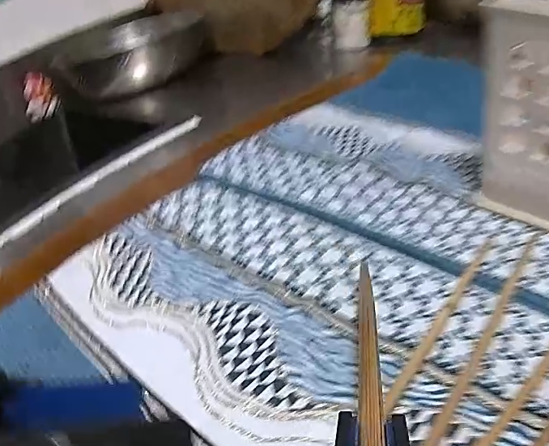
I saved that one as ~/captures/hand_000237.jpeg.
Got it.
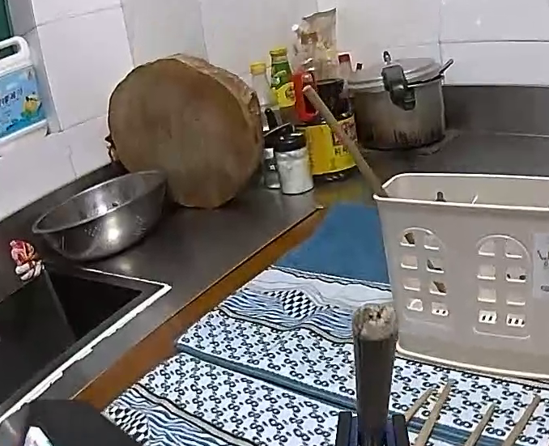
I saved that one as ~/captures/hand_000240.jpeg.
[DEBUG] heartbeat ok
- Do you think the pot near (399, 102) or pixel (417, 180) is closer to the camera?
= pixel (417, 180)
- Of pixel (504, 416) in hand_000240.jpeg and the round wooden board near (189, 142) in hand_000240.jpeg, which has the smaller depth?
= pixel (504, 416) in hand_000240.jpeg
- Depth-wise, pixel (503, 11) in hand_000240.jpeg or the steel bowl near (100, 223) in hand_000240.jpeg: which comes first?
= steel bowl near (100, 223) in hand_000240.jpeg
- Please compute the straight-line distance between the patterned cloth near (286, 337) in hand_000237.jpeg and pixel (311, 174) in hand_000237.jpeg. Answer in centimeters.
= 17.3
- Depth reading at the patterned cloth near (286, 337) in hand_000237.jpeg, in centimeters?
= 25.6
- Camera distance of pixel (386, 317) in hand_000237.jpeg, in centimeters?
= 25.5
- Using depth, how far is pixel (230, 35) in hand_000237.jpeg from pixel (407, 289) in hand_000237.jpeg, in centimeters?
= 71.9
